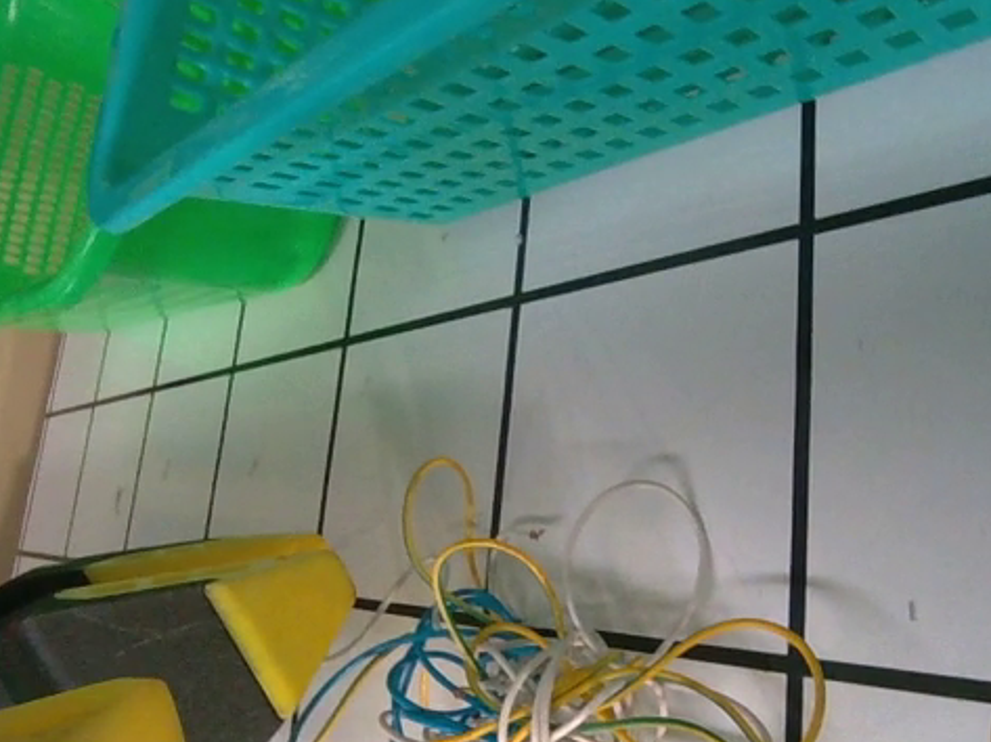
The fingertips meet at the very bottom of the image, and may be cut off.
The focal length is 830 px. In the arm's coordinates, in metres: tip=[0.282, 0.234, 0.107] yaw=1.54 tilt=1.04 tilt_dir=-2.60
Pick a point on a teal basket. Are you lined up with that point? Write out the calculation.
Teal basket: at (407, 59)
Going straight down, the gripper lands at: (919, 711)
Gap right in the image ≈ -0.026 m
Gap up in the image ≈ 0.103 m
Image right, in the arm's axes = (cos(yaw), sin(yaw)) = (cos(1.54), sin(1.54)) = (0.031, 1.000)
Image up, in the arm's axes = (-sin(yaw), cos(yaw)) = (-1.000, 0.031)
Move = gap right * image right + gap up * image up = -0.026 * (0.031, 1.000) + 0.103 * (-1.000, 0.031) = (-0.104, -0.023) m
Target = tip + move = (0.282, 0.234) + (-0.104, -0.023) = (0.178, 0.211) m
Distance to move = sqrt((-0.104)^2 + (-0.023)^2) = 0.107 m
Lined up (within 0.02 m)? 0.107 >= 0.02, so no
